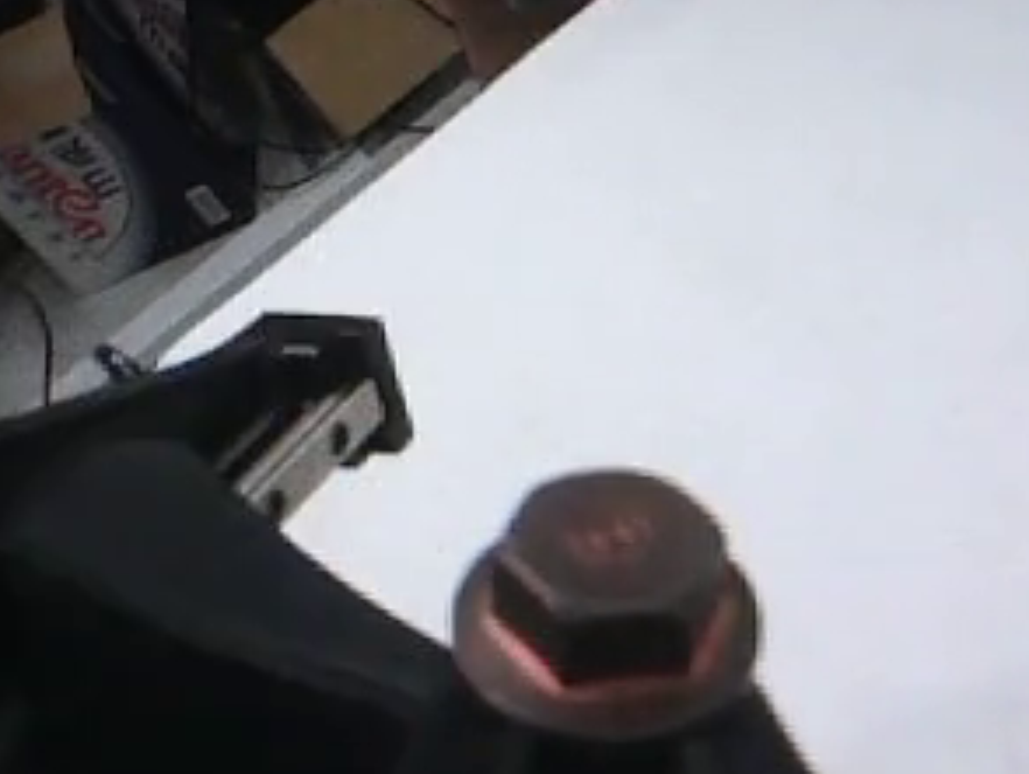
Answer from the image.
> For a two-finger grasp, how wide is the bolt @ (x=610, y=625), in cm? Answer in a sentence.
A grasp on the bolt @ (x=610, y=625) requires a jaw opening of about 2.0 cm.
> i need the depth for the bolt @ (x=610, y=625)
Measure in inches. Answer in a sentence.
From the lens, the bolt @ (x=610, y=625) is about 4.4 in away.
